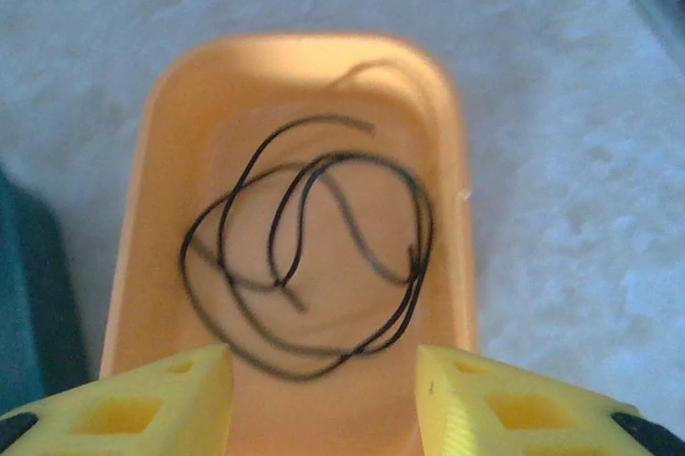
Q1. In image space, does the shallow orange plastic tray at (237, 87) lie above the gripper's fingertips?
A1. Yep.

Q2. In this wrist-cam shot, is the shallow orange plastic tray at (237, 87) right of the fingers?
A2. nope

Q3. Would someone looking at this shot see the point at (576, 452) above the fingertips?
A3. Nope.

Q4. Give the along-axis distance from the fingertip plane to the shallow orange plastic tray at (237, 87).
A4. Estimated 21.5 cm.

